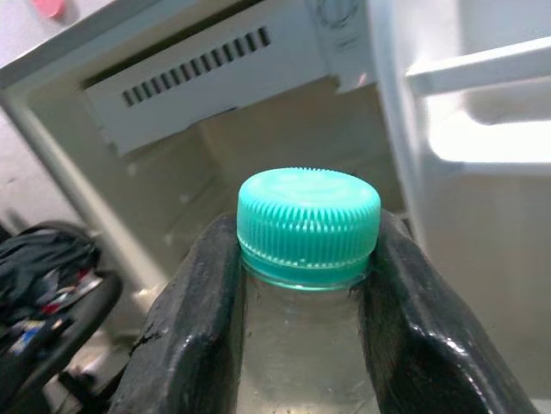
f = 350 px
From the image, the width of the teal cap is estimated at 0.03 metres.
